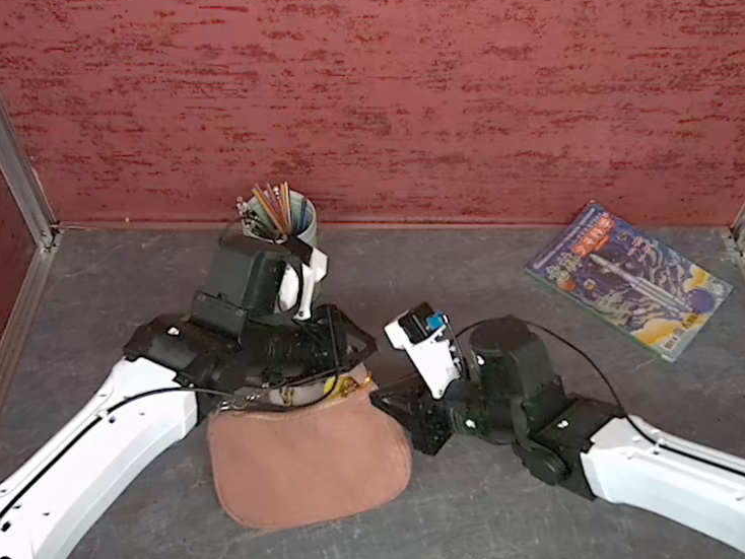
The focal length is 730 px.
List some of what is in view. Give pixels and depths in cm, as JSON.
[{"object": "colourful comic book", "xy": [596, 259], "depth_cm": 118.6}]
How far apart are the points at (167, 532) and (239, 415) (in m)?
0.165
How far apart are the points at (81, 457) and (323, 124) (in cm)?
73.4
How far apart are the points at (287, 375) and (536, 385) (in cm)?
23.1
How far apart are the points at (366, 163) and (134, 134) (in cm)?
36.3
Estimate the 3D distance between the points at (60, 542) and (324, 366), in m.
0.296
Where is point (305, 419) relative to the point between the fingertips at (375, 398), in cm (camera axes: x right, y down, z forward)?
-8.3, 3.0, 3.2
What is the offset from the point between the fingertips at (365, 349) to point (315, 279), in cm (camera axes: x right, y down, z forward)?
-5.2, -7.5, -4.6
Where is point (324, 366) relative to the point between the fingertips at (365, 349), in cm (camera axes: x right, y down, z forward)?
-4.0, 0.9, -9.8
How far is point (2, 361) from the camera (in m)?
1.120
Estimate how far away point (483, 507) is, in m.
0.928
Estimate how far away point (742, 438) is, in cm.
99.8
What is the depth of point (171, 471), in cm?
96.0
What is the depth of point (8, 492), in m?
0.462
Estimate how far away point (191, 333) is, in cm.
58.7
